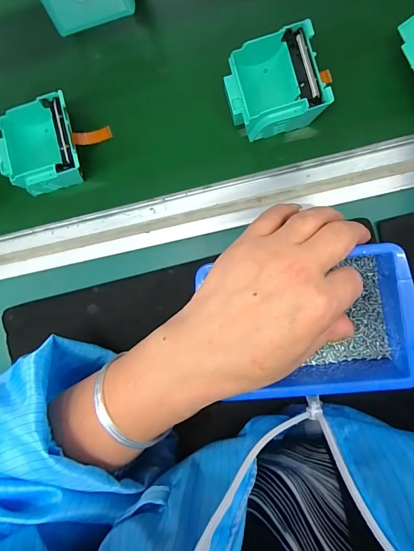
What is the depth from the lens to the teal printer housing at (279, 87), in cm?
30.1
